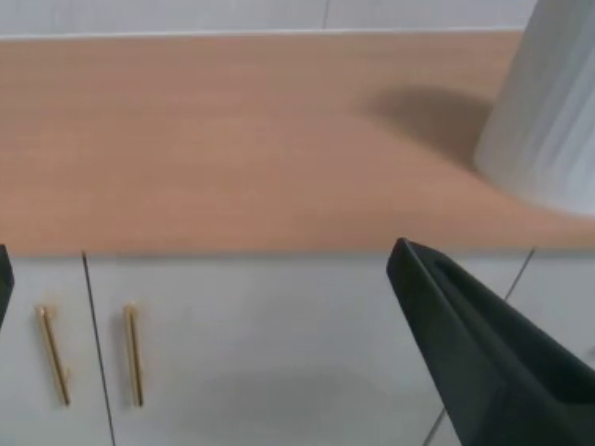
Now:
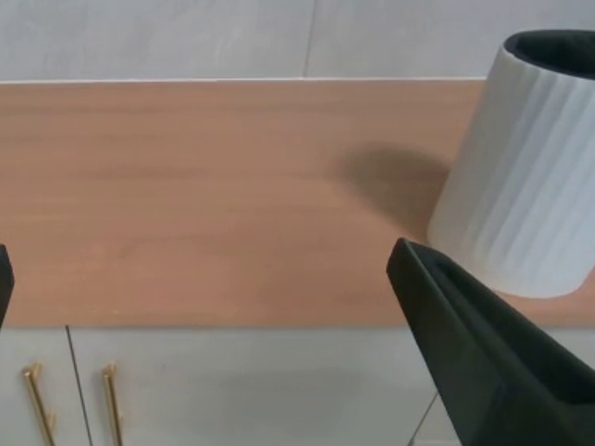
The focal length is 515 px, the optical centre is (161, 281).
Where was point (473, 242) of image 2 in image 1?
[530, 162]
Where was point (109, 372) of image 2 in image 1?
[129, 314]
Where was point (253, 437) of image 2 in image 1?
[283, 392]
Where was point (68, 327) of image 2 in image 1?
[85, 256]
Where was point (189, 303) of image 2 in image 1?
[219, 228]
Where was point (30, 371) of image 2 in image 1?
[45, 309]
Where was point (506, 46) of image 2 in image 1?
out of view
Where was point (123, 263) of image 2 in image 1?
[144, 191]
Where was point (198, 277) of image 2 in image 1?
[227, 203]
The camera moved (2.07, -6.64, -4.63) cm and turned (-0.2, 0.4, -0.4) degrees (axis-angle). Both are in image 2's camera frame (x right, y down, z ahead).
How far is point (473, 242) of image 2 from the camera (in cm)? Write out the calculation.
Same point in image 1: (530, 162)
Lens distortion: too large to triangulate
Estimated depth ≈ 47.1 cm
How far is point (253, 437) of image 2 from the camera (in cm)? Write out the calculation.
Same point in image 1: (283, 392)
Lens distortion: small
With the camera's turn undone = (283, 392) rotated by (0.2, -0.4, 0.4) degrees = (278, 391)
Parallax in y = 391 - 437 = -46 px
Pixels from centre = 391 - 281 = 110 px
Depth = (focal length × move down - pixels from centre × move ahead) / parallax = (515 × (-6.64) - 110 × (-4.63)) / (-46) = (-3419.6 - (-509.3)) / (-46) = -2910.3 / (-46) = 63.3 cm
